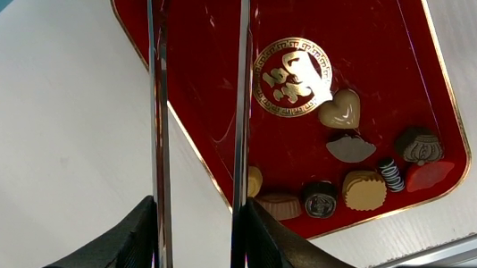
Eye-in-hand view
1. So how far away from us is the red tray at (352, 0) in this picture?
217mm
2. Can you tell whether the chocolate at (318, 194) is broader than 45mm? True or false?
false
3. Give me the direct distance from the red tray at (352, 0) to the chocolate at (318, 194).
134mm
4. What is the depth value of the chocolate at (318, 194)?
264mm
